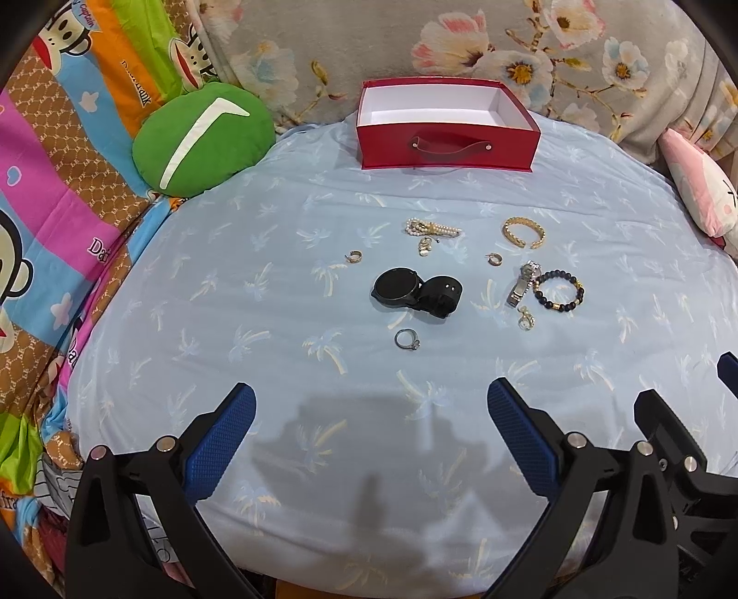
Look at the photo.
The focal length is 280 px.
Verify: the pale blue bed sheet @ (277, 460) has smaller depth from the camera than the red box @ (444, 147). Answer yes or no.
Yes
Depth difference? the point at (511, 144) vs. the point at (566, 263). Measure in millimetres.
102 millimeters
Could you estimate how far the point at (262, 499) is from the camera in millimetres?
180 millimeters
